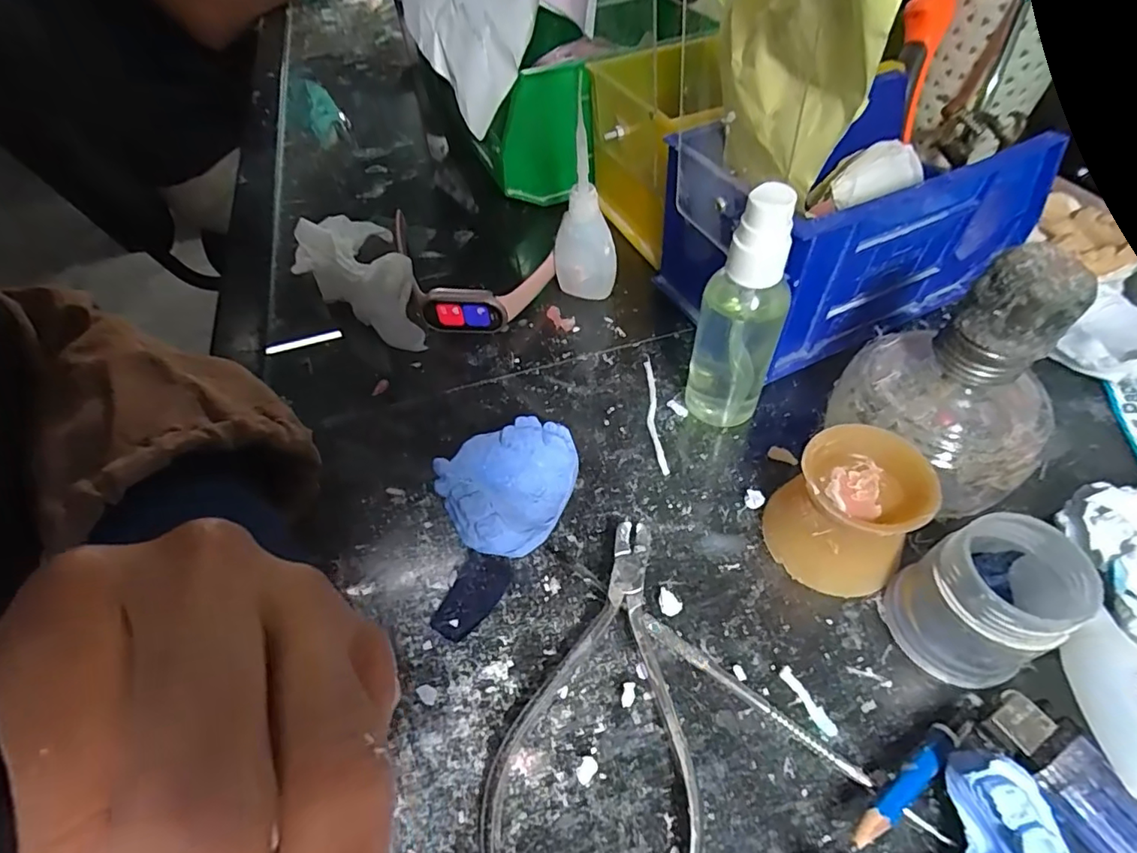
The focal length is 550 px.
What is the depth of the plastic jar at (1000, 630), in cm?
18.5
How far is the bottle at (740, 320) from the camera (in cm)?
23.2
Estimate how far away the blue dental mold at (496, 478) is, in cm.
23.8
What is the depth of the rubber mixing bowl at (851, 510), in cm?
21.1
